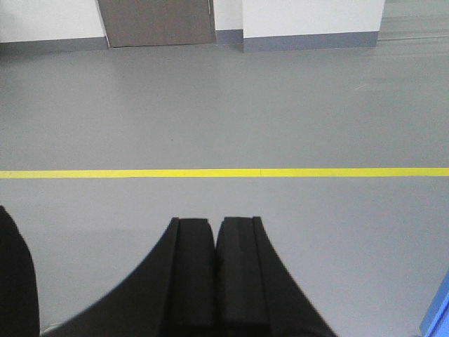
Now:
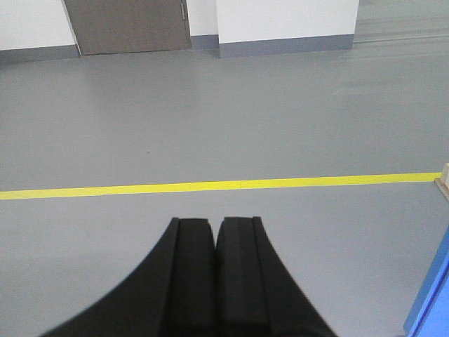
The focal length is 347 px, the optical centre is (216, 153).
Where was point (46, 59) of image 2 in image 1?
[76, 50]
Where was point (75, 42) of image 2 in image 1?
[104, 34]
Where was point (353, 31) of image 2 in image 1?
[378, 29]
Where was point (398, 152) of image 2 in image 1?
[419, 147]
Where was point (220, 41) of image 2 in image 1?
[245, 36]
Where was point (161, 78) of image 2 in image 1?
[186, 71]
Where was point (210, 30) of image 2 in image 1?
[235, 25]
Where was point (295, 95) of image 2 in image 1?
[317, 89]
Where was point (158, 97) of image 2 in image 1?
[182, 89]
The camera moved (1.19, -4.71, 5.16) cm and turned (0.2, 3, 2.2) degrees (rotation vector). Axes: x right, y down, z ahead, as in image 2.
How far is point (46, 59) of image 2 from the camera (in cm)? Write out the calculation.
Same point in image 1: (76, 50)
Lens distortion: small
Without the rotation = (76, 50) rotated by (-0.2, -3, -2.2) degrees = (51, 55)
Parallax in x = 51 - 46 = 5 px, too small to triangulate
Depth ≈ 292.9 cm
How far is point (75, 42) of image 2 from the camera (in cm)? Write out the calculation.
Same point in image 1: (104, 34)
Lens distortion: small
Without the rotation = (104, 34) rotated by (-0.2, -3, -2.2) degrees = (79, 38)
Parallax in x = 79 - 75 = 4 px, too small to triangulate
Depth ≈ 284.2 cm
